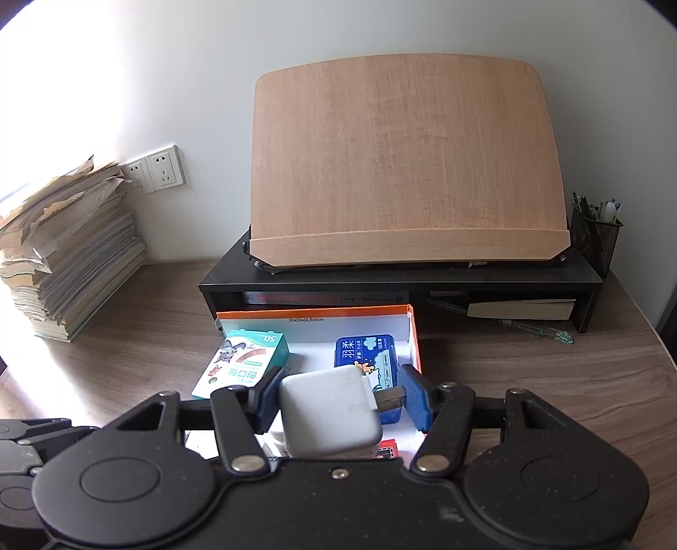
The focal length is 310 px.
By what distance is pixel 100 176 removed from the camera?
0.464 m

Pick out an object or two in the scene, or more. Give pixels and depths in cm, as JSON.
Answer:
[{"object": "white charger", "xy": [326, 411], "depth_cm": 10.9}]

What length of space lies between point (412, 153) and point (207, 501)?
0.365 metres

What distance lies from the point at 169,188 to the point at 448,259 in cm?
54.1

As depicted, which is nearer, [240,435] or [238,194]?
[240,435]

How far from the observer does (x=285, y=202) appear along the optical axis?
14.33 inches

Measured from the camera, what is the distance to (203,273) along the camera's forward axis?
565mm

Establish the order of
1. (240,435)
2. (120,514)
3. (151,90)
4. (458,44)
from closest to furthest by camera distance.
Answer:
(120,514) < (240,435) < (458,44) < (151,90)

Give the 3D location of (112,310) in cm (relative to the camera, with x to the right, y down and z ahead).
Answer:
(-45.0, 2.7, 50.4)

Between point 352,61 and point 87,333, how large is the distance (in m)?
0.631

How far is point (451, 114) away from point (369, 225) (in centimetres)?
17.2

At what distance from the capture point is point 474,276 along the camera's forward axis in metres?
0.309

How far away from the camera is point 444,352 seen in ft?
1.085

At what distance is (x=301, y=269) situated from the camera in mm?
360

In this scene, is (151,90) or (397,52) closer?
(397,52)

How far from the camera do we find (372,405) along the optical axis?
0.111 m

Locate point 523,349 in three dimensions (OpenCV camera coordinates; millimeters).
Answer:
(206, 60, 310)

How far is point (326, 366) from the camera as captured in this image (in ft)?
1.097
